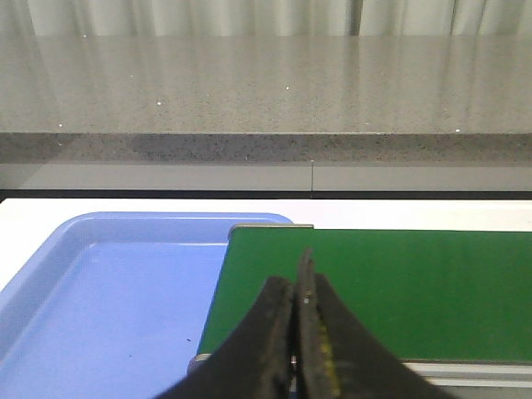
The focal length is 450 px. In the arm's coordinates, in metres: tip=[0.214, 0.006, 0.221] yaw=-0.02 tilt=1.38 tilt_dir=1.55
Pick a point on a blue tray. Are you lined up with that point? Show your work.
Blue tray: at (101, 312)
Where the gripper would land if lowered vertically: below the image
Offset right in the image ≈ -0.171 m
Offset up in the image ≈ 0.224 m
Image right, in the arm's axes = (cos(yaw), sin(yaw)) = (cos(-0.02), sin(-0.02)) = (1.000, -0.020)
Image up, in the arm's axes = (-sin(yaw), cos(yaw)) = (0.020, 1.000)
Move = offset right * image right + offset up * image up = -0.171 * (1.000, -0.020) + 0.224 * (0.020, 1.000) = (-0.167, 0.227) m
Target = tip + move = (0.214, 0.006) + (-0.167, 0.227) = (0.047, 0.233) m
Length of the move = sqrt((-0.167)^2 + 0.227^2) = 0.282 m
Lined up (within 0.02 m)? 0.282 >= 0.02, so no
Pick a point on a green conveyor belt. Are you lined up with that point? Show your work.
Green conveyor belt: at (442, 285)
Where the gripper would land if lowered vertically: below the image
Offset right in the image ≈ 0.118 m
Offset up in the image ≈ 0.182 m
Image right, in the arm's axes = (cos(yaw), sin(yaw)) = (cos(-0.02), sin(-0.02)) = (1.000, -0.020)
Image up, in the arm's axes = (-sin(yaw), cos(yaw)) = (0.020, 1.000)
Move = offset right * image right + offset up * image up = 0.118 * (1.000, -0.020) + 0.182 * (0.020, 1.000) = (0.122, 0.180) m
Target = tip + move = (0.214, 0.006) + (0.122, 0.180) = (0.336, 0.186) m
Length of the move = sqrt(0.122^2 + 0.180^2) = 0.217 m
Lined up (within 0.02 m)? 0.217 >= 0.02, so no
